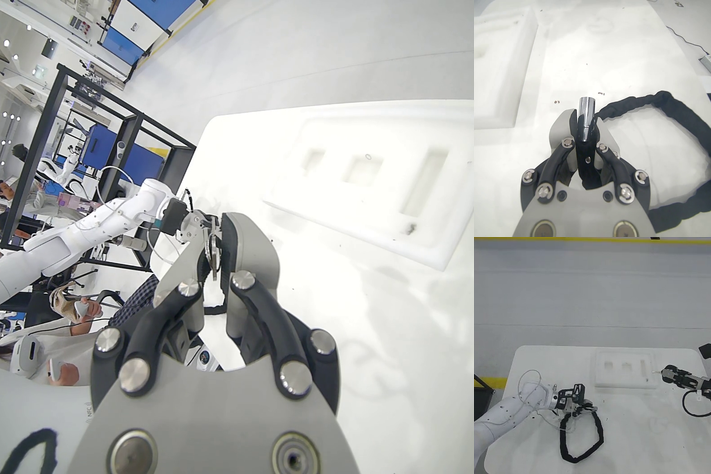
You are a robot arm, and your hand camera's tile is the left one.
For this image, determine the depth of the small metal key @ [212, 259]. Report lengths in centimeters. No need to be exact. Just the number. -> 11
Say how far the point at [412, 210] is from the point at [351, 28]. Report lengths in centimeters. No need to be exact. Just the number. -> 140
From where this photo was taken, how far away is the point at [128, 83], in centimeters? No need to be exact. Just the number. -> 478
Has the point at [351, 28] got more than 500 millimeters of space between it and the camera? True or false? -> True
